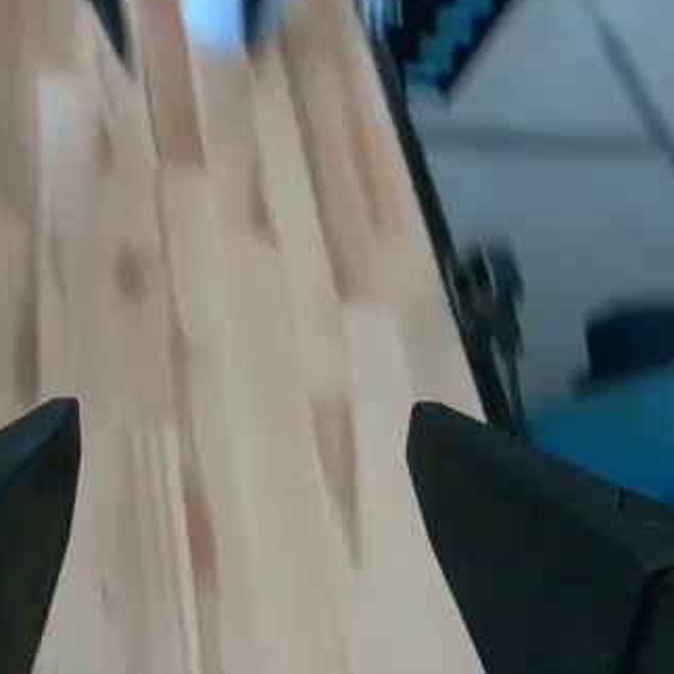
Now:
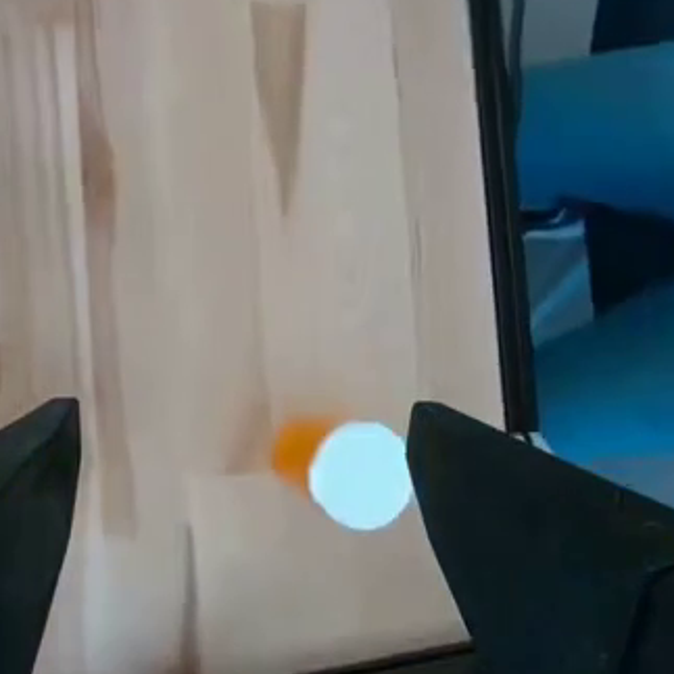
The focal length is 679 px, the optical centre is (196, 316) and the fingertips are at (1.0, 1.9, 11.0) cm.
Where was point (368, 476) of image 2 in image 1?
out of view
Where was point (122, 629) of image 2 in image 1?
out of view
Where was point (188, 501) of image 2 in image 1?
out of view
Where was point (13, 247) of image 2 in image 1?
[136, 611]
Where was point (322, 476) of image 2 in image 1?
out of view
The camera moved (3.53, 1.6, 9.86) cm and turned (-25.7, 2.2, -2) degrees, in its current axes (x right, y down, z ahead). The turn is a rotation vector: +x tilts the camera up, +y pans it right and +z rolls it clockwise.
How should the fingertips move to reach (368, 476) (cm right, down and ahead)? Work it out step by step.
Match in image 1: out of view, so can't triangulate
Estimated depth ≈ 30.4 cm
Right of the camera = (x − centre x) × depth ÷ focal length = (368 − 196) × 30.4 ÷ 679 = 7.7 cm
Down from the camera = (y − centre y) × depth ÷ focal length = (476 − 316) × 30.4 ÷ 679 = 7.2 cm
Offset = (right, down, depth) − fingertips = (7.7, 7.2, 30.4) − (1.0, 1.9, 11.0) = (6.7, 5.3, 19.4) cm
Would closing now pinch that exact spot? no
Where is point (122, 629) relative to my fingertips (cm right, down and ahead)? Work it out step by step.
Match in image 1: out of view, so can't triangulate
Estimated depth ≈ 33.7 cm
Right of the camera ≈ -3.7 cm
Down from the camera ≈ 15.7 cm
Offset = (right, down, depth) − fingertips = (-3.7, 15.7, 33.7) − (1.0, 1.9, 11.0) = (-4.7, 13.8, 22.7) cm
Would closing now pinch that exact spot? no
